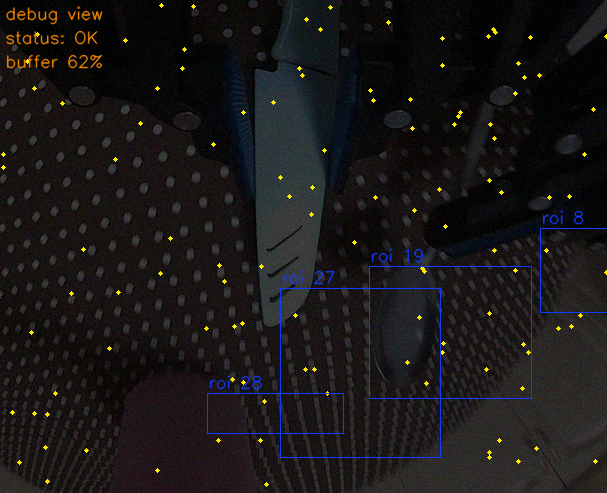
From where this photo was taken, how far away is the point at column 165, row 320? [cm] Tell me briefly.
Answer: Around 17.4 centimetres.
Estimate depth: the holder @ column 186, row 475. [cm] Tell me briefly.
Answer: 11.8 centimetres.
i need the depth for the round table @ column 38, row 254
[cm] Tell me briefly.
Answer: It's roughly 14.1 centimetres from the lens.
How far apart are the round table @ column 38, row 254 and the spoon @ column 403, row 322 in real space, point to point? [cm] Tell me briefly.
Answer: Roughly 17.5 centimetres.
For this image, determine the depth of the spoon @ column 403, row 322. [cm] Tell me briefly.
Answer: 12.4 centimetres.
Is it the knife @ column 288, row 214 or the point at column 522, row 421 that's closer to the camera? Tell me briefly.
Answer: Going with the knife @ column 288, row 214.
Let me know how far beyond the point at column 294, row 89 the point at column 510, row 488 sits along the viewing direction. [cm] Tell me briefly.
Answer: 56.3 centimetres, approximately.
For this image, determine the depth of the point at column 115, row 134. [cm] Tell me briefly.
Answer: The point at column 115, row 134 sits about 13.0 centimetres away.
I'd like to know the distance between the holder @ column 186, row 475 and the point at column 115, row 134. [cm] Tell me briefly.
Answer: Close to 14.9 centimetres.
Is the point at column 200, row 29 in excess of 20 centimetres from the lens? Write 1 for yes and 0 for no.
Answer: 0
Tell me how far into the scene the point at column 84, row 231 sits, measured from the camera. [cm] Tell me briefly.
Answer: 14.4 centimetres.
